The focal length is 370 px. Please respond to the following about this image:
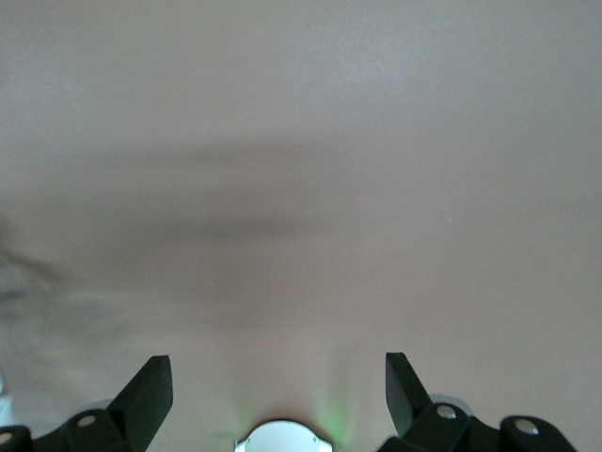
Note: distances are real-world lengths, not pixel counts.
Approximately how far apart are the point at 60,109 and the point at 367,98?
428 millimetres

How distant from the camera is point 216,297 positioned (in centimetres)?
60.2

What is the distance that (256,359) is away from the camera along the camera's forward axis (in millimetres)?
643

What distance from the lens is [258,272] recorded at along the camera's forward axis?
1.919 feet

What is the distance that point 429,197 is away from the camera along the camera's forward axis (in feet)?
1.754

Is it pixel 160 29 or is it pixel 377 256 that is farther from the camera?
pixel 377 256

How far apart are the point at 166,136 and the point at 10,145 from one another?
0.233m

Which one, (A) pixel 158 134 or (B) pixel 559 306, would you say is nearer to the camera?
(A) pixel 158 134

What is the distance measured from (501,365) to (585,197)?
1.023ft

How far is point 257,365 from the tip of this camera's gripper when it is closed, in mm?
523

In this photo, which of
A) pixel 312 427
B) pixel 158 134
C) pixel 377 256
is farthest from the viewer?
pixel 312 427

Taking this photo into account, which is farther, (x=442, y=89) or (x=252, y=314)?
(x=252, y=314)

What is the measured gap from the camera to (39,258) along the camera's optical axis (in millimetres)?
587

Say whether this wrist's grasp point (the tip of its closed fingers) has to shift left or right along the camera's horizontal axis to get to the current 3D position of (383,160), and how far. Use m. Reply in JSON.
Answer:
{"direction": "right", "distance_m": 0.124}

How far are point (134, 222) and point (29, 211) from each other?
164 mm

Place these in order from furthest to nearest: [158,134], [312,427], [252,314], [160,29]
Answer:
[312,427] → [252,314] → [158,134] → [160,29]

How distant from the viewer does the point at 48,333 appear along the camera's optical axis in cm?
63.8

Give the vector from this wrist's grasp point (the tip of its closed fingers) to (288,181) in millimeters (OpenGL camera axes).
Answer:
(-11, 127, -368)

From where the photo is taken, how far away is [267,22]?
46.2 cm

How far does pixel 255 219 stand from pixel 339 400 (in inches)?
14.84

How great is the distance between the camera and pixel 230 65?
481mm

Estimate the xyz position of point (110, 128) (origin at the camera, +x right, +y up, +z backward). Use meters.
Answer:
(-0.274, 0.141, -0.514)

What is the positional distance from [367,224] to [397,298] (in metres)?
0.140

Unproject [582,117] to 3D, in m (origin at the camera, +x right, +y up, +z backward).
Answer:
(0.380, 0.150, -0.491)

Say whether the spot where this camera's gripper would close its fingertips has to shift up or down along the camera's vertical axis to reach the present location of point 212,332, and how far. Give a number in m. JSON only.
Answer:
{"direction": "down", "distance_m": 0.122}

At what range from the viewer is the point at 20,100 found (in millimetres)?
504

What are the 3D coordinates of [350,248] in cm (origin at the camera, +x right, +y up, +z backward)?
(7.3, -3.2, -56.5)
